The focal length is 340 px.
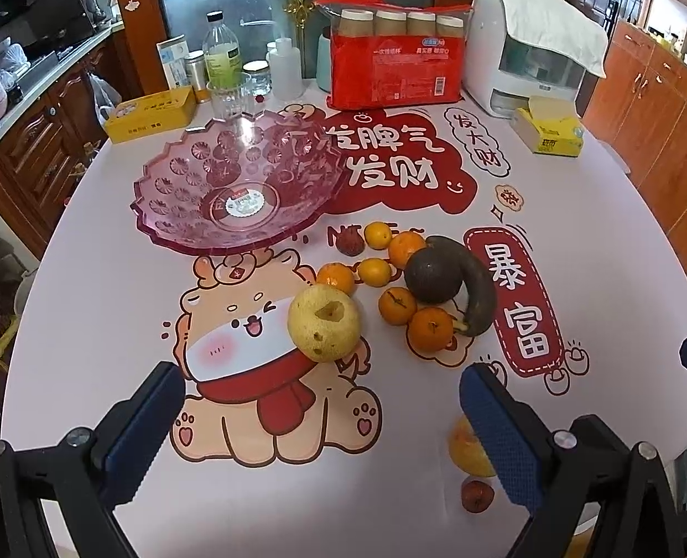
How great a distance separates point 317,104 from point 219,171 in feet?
0.860

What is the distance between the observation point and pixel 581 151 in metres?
0.581

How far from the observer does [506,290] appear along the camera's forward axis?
386 mm

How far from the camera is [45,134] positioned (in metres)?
0.948

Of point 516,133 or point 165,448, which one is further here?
point 516,133

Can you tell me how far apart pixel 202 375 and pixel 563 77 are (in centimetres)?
83.3

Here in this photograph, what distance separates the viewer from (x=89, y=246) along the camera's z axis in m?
0.399

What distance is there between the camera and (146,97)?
555 mm

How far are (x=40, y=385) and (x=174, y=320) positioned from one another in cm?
21.5

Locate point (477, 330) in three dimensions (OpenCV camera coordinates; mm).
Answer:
(141, 54, 338)

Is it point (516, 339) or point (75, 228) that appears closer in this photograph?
point (516, 339)

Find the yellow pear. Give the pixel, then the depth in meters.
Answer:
[324,322], 0.294 meters

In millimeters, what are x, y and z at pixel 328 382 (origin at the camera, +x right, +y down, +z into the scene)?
(-14, 100, 321)

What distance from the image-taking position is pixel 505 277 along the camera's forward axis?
39.6cm

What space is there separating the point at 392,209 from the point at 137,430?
1.365ft

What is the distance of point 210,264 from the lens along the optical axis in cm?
38.9

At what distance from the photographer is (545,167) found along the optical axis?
20.91 inches

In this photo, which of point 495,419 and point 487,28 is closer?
point 495,419
